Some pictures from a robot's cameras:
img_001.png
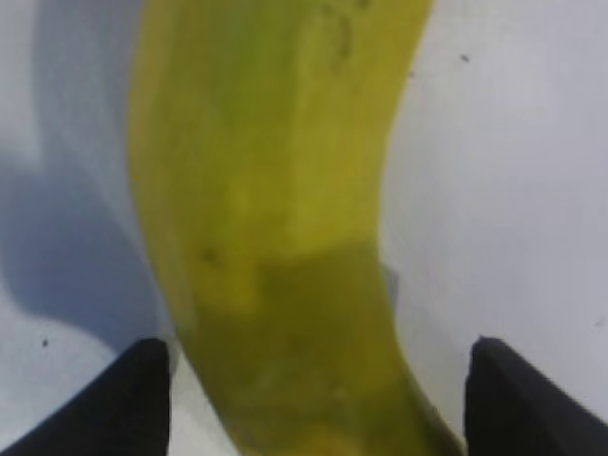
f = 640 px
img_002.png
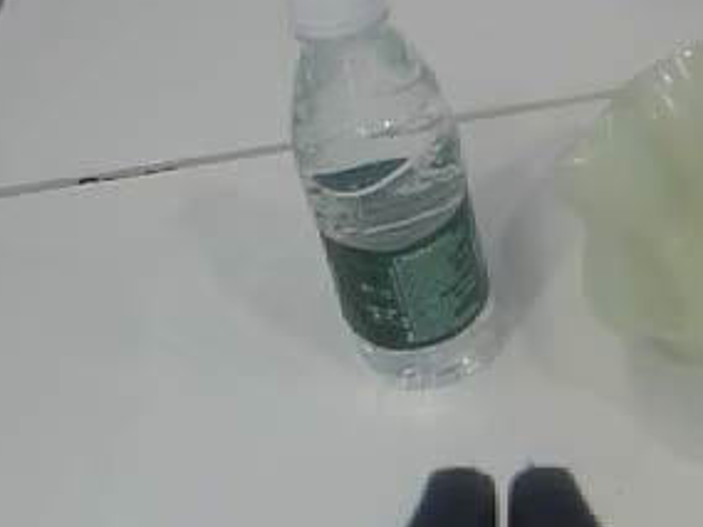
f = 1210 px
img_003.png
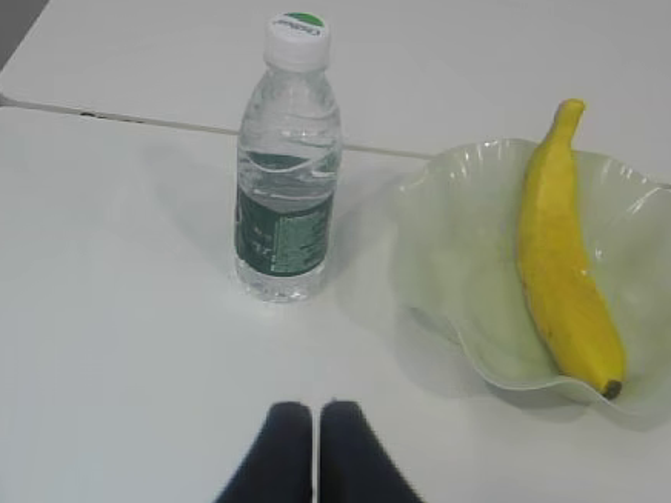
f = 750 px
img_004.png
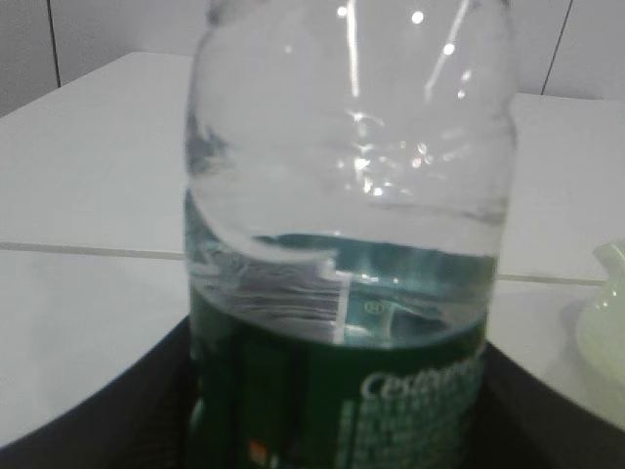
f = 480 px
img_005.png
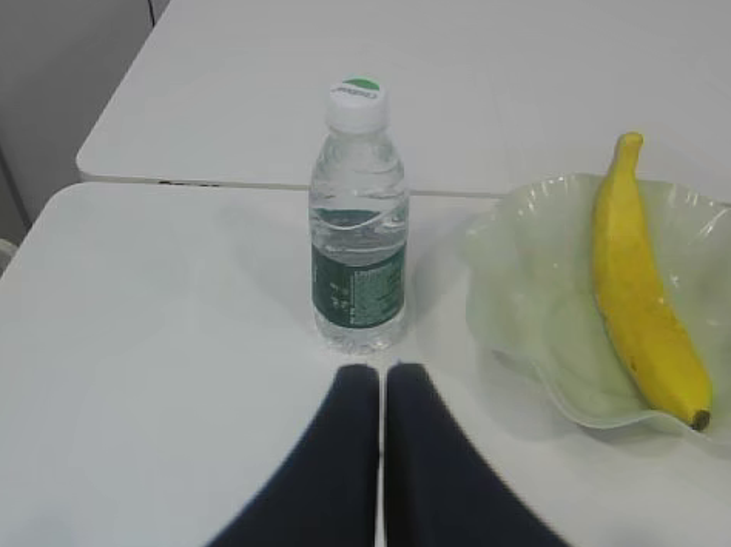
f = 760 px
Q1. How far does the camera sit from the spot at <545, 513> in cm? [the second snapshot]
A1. Roughly 10.4cm

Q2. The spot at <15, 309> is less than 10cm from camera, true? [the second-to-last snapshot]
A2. No

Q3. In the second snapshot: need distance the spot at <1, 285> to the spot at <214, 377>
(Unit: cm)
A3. Roughly 13.3cm

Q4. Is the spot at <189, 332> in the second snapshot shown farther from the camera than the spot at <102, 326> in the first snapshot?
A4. Yes

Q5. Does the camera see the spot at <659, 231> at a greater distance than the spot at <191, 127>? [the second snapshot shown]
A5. No

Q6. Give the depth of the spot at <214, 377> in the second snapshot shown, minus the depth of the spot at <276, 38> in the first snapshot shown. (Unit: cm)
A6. 43.5cm

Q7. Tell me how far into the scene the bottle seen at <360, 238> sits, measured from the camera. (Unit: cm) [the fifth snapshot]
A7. Roughly 41.5cm

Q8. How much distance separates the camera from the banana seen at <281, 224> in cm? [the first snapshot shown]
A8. Roughly 8.0cm

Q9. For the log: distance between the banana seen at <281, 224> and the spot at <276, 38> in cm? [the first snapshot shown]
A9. Roughly 2.2cm

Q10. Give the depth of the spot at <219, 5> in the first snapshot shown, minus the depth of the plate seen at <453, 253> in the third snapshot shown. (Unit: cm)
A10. -43.7cm

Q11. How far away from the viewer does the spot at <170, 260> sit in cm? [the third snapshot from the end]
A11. Roughly 48.7cm

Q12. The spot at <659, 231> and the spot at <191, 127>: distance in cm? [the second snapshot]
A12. Roughly 26.6cm

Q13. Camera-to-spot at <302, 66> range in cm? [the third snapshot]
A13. Roughly 36.5cm

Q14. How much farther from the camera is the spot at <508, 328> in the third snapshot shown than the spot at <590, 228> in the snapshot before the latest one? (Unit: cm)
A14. 14.1cm

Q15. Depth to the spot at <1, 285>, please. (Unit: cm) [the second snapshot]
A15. Roughly 58.3cm

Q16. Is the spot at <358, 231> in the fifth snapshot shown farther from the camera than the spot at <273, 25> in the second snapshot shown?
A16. No

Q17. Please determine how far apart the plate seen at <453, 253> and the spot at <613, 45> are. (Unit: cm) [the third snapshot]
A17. Roughly 37.5cm

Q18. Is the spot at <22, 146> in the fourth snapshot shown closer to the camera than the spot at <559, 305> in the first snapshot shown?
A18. No

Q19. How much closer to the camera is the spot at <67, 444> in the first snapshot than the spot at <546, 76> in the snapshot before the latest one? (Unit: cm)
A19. 71.6cm

